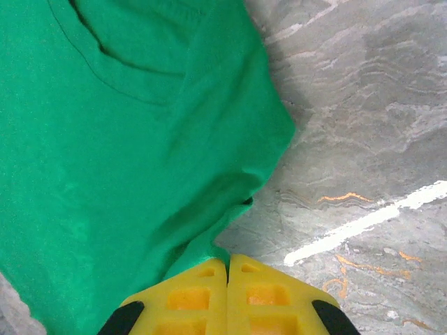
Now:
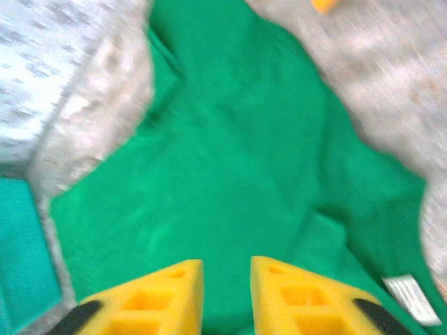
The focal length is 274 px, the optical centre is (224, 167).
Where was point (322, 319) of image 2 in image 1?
on the gripper
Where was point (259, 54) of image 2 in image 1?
out of view
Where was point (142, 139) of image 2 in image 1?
out of view
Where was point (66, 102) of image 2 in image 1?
out of view
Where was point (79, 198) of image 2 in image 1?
out of view
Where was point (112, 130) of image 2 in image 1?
out of view
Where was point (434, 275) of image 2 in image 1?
out of view
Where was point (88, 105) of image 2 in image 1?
out of view
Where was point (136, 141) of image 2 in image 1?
out of view
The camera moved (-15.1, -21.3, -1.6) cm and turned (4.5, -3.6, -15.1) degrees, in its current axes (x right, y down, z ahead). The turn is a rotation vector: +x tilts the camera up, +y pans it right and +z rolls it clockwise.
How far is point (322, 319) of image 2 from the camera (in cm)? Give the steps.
Same point in image 1: it moves with the camera, so can't triangulate
Depth ≈ 5.8 cm
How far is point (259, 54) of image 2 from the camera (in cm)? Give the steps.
Same point in image 1: out of view, so can't triangulate
Depth ≈ 22.8 cm
